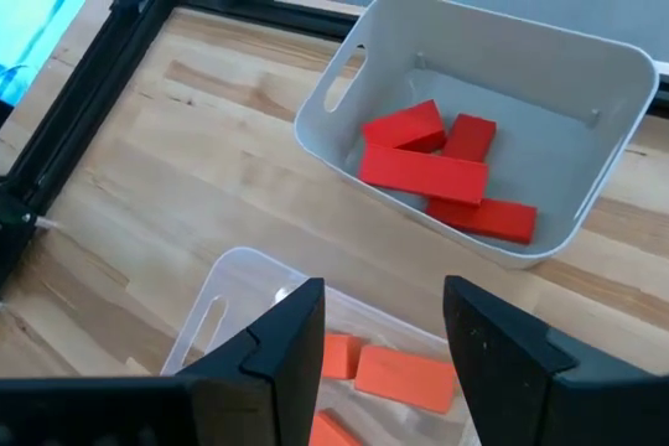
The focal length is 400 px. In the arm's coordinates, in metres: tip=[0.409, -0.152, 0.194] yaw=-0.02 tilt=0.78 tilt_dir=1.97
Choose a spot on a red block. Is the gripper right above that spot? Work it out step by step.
Red block: pixel (440, 177)
Going straight down, the gripper lands at: (471, 339)
Error right in the image ≈ -0.007 m
Error up in the image ≈ 0.110 m
Image right, in the arm's axes = (cos(yaw), sin(yaw)) = (cos(-0.02), sin(-0.02)) = (1.000, -0.020)
Image up, in the arm's axes = (-sin(yaw), cos(yaw)) = (0.020, 1.000)
Move = error right · image right + error up · image up = -0.007 · (1.000, -0.020) + 0.110 · (0.020, 1.000) = (-0.005, 0.110) m
New position = tip + move = (0.409, -0.152) + (-0.005, 0.110) = (0.404, -0.042) m
Distance to move = √((-0.005)² + 0.110²) = 0.110 m
Lined up (within 0.02 m)? 0.110 ≥ 0.02, so no
